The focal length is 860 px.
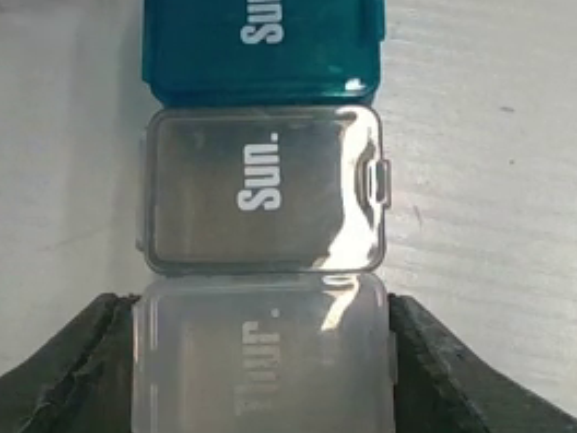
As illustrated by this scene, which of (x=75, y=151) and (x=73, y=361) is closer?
(x=73, y=361)

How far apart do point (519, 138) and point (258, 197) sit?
0.06 m

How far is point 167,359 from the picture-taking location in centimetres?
13.2

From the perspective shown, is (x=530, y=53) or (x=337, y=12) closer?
(x=337, y=12)

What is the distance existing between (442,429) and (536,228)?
68 millimetres

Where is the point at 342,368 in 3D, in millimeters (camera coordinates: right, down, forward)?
(8, 23, 131)

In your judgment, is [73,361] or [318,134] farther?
[318,134]

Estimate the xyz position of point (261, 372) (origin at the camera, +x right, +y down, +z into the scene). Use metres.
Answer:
(-0.004, 0.024, 0.131)

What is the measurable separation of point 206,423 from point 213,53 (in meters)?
0.06

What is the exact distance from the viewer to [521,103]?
16.2cm

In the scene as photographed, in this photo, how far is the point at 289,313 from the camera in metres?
0.13

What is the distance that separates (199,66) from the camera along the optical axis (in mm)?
141

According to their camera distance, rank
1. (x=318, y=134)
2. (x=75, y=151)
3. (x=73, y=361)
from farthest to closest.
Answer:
(x=75, y=151)
(x=318, y=134)
(x=73, y=361)

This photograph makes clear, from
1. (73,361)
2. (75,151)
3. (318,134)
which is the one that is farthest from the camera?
(75,151)

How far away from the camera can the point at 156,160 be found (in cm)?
13.9

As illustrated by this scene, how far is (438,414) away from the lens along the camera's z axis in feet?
0.33

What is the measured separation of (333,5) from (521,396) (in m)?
0.07

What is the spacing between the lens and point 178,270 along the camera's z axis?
0.441 ft

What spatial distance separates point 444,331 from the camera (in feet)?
0.41

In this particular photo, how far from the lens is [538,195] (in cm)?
15.8

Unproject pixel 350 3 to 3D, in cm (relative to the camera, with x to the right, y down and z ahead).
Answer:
(1.0, -3.5, 14.3)

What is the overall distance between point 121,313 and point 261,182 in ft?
0.10
